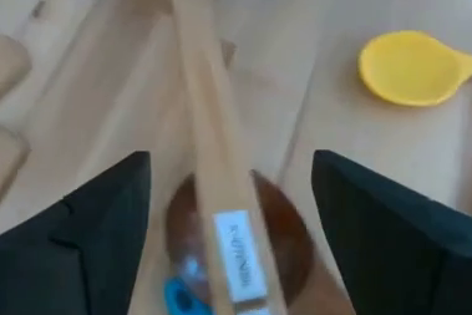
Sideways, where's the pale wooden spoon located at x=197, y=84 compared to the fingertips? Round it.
1 centimeter to the left.
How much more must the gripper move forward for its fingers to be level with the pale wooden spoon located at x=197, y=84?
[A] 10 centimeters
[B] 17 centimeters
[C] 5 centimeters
[A] 10 centimeters
